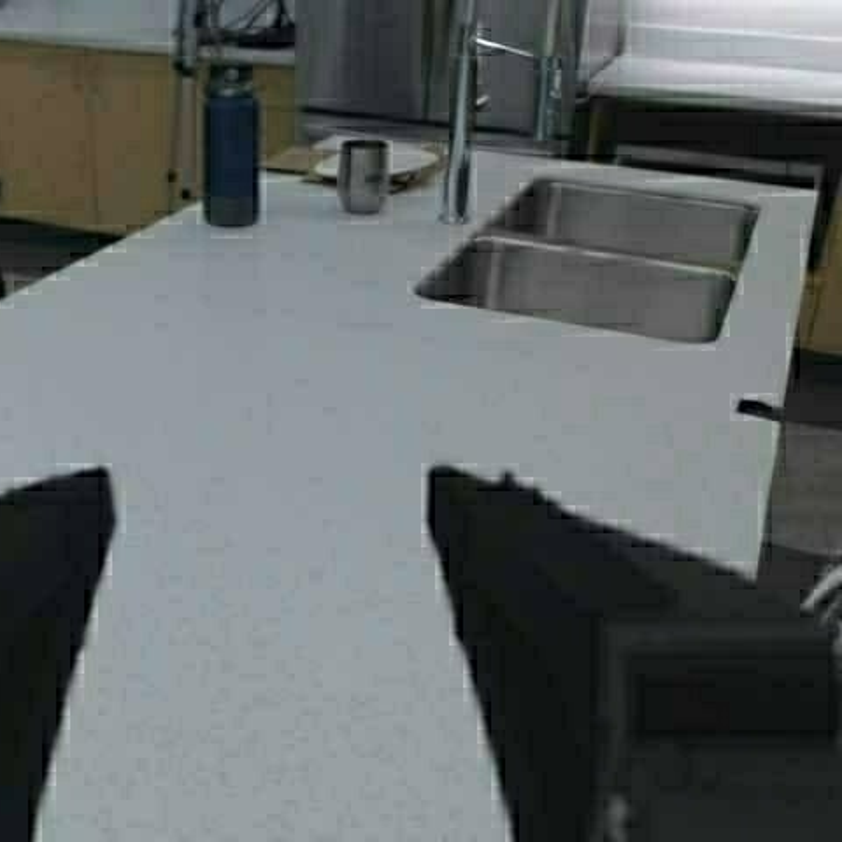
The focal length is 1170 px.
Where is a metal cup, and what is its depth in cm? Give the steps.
Location: (363, 158)
Edge pixels: (363, 139), (363, 213)
Apparent size = 213 - 139 = 74 px
Physical size ~ 10.9 cm
Depth = focal length * physical size / apparent size = 1170 * 10.9 / 74 = 172.3 cm
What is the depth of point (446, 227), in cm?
171.5
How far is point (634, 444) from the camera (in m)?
1.104
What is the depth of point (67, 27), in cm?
383.3
